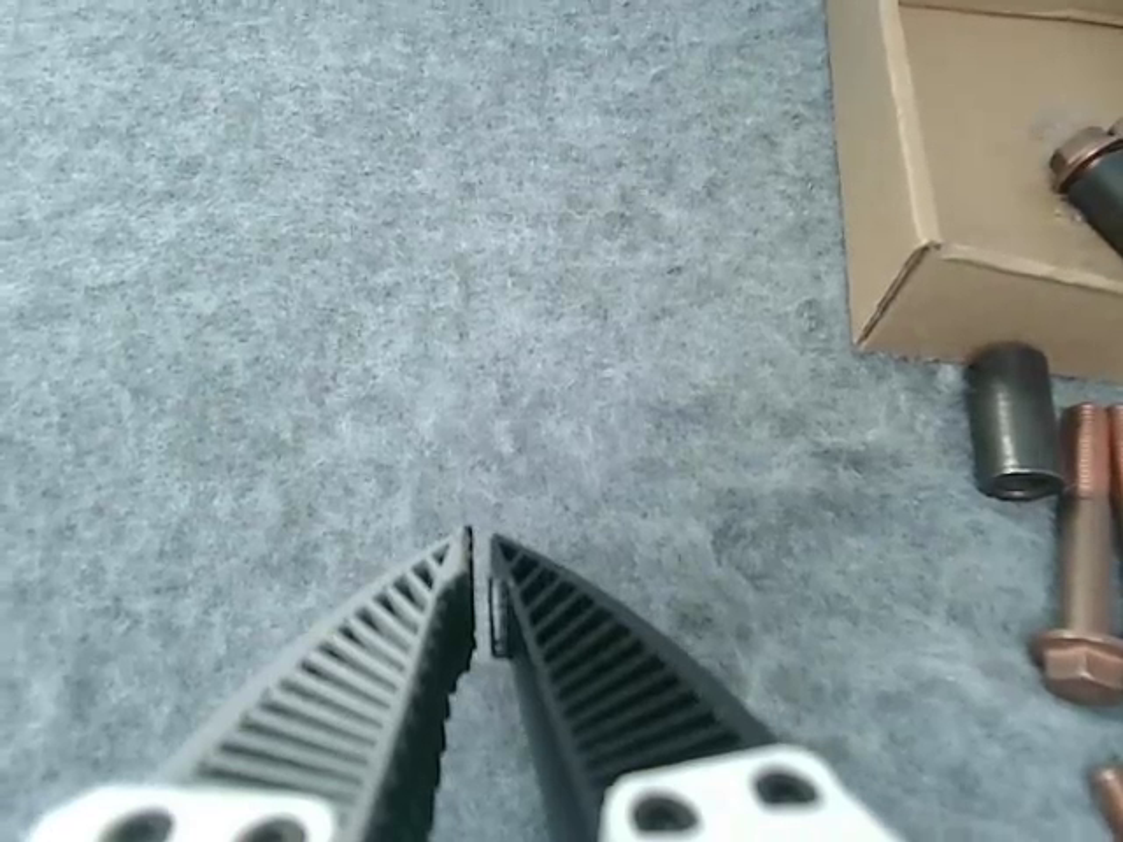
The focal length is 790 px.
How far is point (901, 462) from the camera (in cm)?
18.7
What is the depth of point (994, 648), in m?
0.168
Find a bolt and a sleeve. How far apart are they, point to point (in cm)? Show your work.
Bolt: at (1081, 562), depth ≈ 16.4 cm
Sleeve: at (1013, 421), depth ≈ 17.6 cm
Offset in the image plane ≈ 3.0 cm
Depth offset = 17.6 - 16.4 = 1.2 cm
Total distance = sqrt(offset in the image plane^2 + depth offset^2) = sqrt(3.0^2 + 1.2^2) = 3.2 cm
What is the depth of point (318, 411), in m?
0.191
